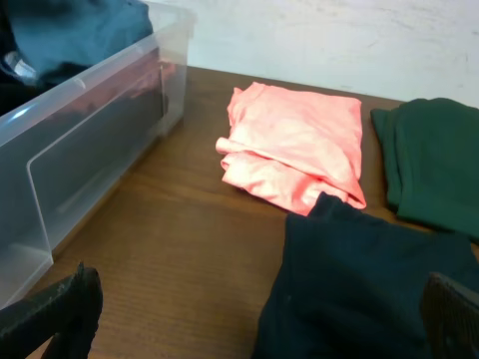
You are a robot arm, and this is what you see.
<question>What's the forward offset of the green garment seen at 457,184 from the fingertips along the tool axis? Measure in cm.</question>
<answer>Approx. 23.5 centimeters</answer>
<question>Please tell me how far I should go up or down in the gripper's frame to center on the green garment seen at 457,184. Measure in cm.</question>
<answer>7.6 centimeters down</answer>
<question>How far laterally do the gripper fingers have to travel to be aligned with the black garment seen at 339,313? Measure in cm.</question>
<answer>5.4 centimeters right</answer>
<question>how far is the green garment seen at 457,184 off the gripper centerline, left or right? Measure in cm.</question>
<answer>20.6 centimeters right</answer>
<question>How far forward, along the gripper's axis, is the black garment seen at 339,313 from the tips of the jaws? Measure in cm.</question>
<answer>Approx. 9.2 centimeters</answer>
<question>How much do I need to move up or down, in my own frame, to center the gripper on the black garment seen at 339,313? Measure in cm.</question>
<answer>10.6 centimeters down</answer>
